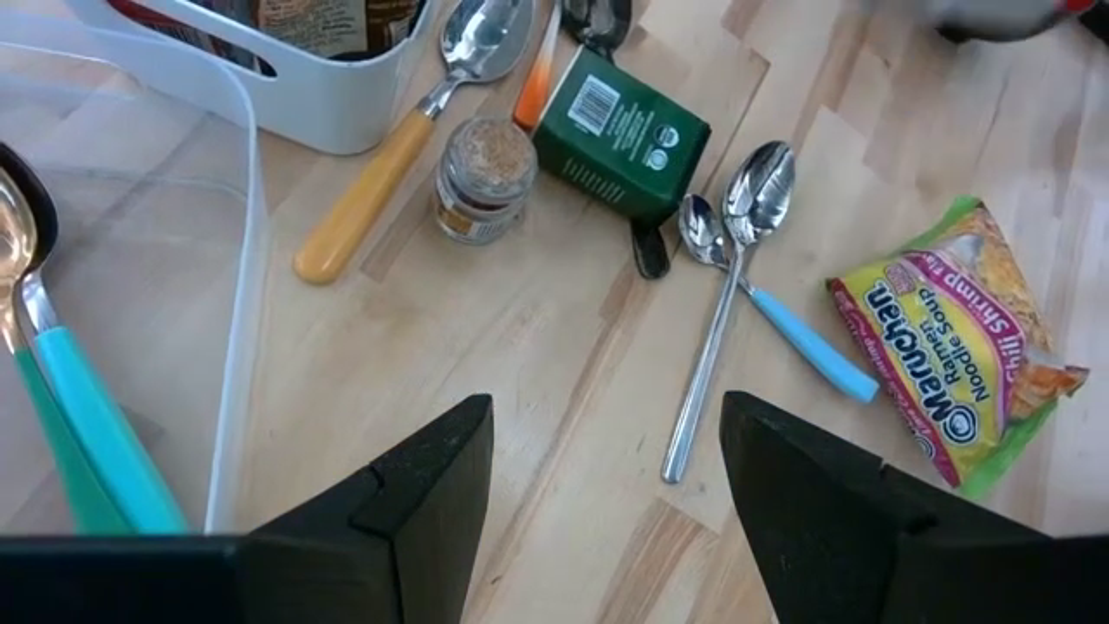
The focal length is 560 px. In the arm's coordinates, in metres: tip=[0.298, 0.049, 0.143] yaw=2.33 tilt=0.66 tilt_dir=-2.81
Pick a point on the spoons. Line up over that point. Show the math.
Spoons: pixel (737, 219)
Spot straight below the gripper: (476, 439)
Error right in the image ≈ 0.140 m
Error up in the image ≈ 0.122 m
Image right, in the arm's axes = (cos(yaw), sin(yaw)) = (cos(2.33), sin(2.33)) = (-0.688, 0.725)
Image up, in the arm's axes = (-sin(yaw), cos(yaw)) = (-0.725, -0.688)
Move = error right × image right + error up × image up = 0.140 × (-0.688, 0.725) + 0.122 × (-0.725, -0.688) = (-0.185, 0.018) m
New position = tip + move = (0.298, 0.049) + (-0.185, 0.018) = (0.113, 0.067) m
Length of the move = √((-0.185)² + 0.018²) = 0.186 m
Already lined up (within 0.02 m)? 0.186 ≥ 0.02, so no
